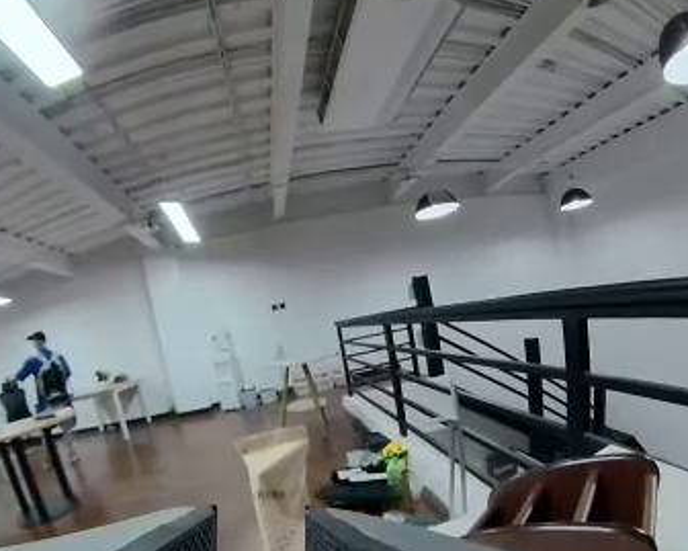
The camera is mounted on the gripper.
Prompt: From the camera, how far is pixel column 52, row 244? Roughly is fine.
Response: Pixel column 52, row 244 appears at a camera distance of 3.2 m.

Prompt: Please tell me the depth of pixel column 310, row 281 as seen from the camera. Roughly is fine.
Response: Pixel column 310, row 281 appears at a camera distance of 4.7 m.

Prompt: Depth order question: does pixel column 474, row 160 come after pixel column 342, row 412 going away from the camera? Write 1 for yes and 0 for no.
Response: 1

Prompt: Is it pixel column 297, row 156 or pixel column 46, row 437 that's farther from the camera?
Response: Comparing how far pixel column 297, row 156 and pixel column 46, row 437 are from the camera, the farther is pixel column 297, row 156.

